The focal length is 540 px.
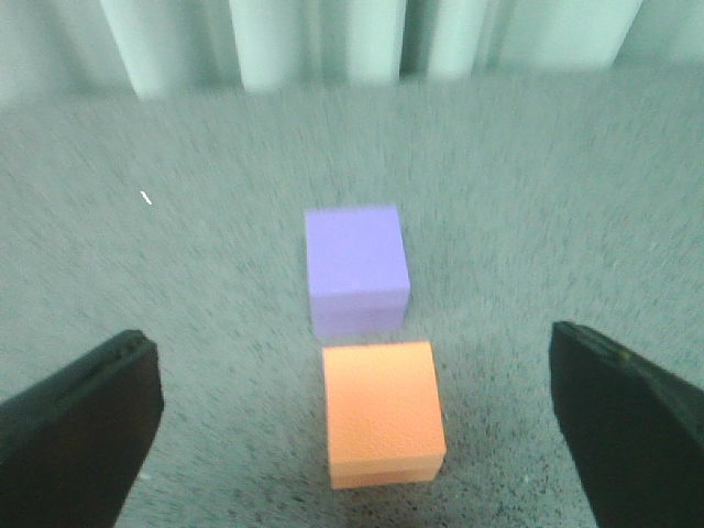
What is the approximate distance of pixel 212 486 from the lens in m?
0.311

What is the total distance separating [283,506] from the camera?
1.005ft

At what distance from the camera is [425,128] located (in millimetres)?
476

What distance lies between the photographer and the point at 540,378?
1.145ft

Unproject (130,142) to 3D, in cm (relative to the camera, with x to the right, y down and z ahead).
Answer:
(-19.0, -8.3, 46.2)

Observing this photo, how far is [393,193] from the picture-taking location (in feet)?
1.422

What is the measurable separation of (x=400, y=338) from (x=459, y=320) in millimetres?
43

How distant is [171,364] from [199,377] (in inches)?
0.85

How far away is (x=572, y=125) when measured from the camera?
481 millimetres

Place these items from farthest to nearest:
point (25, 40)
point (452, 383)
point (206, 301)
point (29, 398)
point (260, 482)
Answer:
point (25, 40), point (206, 301), point (452, 383), point (260, 482), point (29, 398)

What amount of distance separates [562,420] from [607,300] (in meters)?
0.322

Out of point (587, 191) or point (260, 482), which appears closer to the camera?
point (260, 482)

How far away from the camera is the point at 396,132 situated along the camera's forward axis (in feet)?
1.547

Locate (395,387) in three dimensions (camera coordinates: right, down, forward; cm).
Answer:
(2.2, 7.7, 28.1)

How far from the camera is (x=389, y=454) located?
10.36 inches

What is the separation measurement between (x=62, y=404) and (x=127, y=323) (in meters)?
0.322

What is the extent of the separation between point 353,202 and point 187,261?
0.133 meters

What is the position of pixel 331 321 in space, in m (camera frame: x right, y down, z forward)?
(-0.014, 0.053, 0.344)

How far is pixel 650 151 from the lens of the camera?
46.5cm

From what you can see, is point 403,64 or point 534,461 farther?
point 403,64

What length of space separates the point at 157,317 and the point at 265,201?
0.120 m

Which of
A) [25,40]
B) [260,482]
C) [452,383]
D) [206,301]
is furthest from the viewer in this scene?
[25,40]
